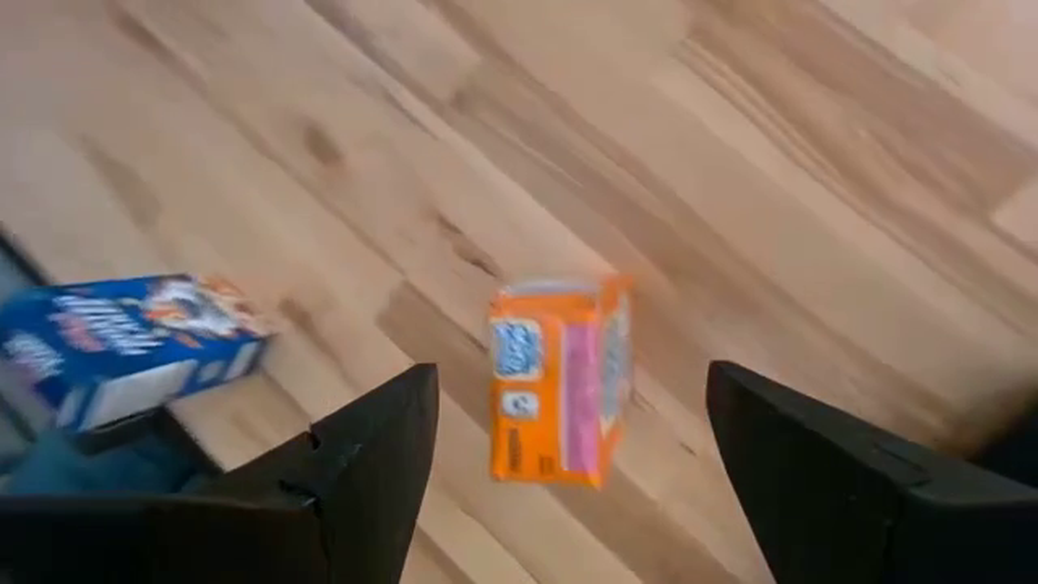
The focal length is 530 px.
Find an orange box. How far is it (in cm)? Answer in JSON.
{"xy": [558, 390], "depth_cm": 18.6}
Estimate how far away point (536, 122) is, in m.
0.303
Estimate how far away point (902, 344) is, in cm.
26.1
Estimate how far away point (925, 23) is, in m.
0.243
